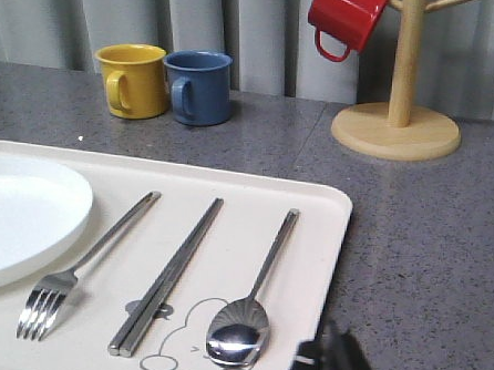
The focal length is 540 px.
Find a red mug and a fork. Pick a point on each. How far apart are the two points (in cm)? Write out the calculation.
Red mug: at (347, 4), depth: about 55.7 cm
Fork: at (49, 294), depth: about 34.8 cm
Gap across the image: about 33.5 cm
Depth gap = 55.7 - 34.8 = 20.9 cm
Distance = sqrt(gap across the image^2 + depth gap^2) = sqrt(33.5^2 + 20.9^2) = 39.5 cm
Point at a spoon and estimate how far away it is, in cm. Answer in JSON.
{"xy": [238, 332], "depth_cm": 33.3}
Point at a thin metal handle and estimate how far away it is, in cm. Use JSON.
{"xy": [292, 215], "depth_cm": 46.3}
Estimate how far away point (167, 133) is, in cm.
60.0
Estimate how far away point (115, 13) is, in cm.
73.1
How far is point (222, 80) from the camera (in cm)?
61.5
